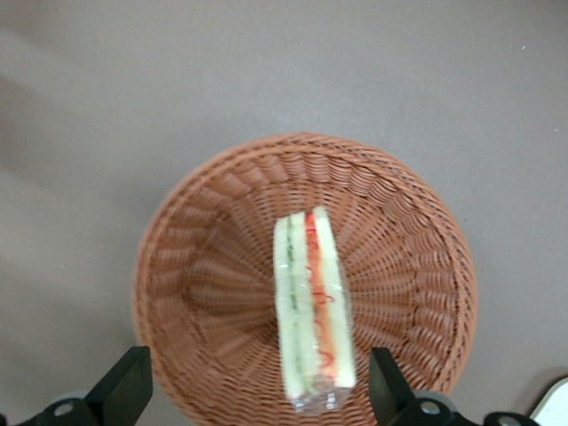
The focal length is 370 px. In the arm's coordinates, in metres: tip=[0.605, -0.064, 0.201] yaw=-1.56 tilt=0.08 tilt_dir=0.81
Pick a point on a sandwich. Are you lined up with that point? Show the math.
Sandwich: at (313, 308)
Spot straight below the gripper: (282, 284)
Offset right in the image ~ 0.023 m
Offset up in the image ~ -0.013 m
Image right, in the arm's axes = (cos(yaw), sin(yaw)) = (cos(-1.56), sin(-1.56)) = (0.011, -1.000)
Image up, in the arm's axes = (-sin(yaw), cos(yaw)) = (1.000, 0.011)
Move = offset right * image right + offset up * image up = 0.023 * (0.011, -1.000) + (-0.013) * (1.000, 0.011) = (-0.013, -0.023) m
Goal = tip + move = (0.605, -0.064) + (-0.013, -0.023) = (0.592, -0.087) m
Distance to move = sqrt((-0.013)**2 + (-0.023)**2) = 0.026 m
Lined up (within 0.02 m)? 0.026 >= 0.02, so no
